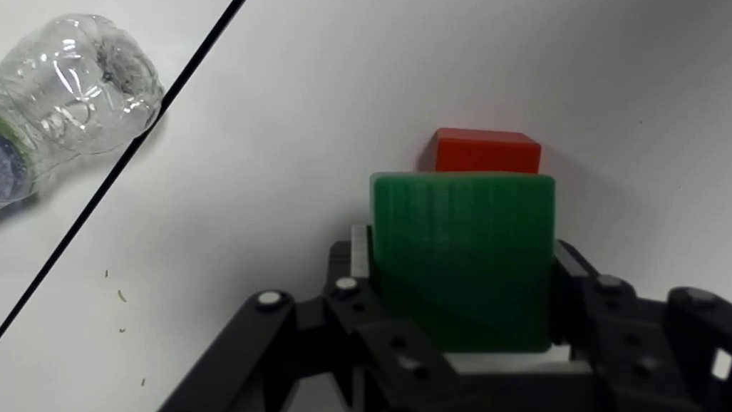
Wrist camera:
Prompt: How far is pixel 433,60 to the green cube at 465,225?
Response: roughly 167 millimeters

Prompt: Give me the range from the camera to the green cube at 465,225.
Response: roughly 140 millimeters

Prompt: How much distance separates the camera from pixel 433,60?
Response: roughly 280 millimeters

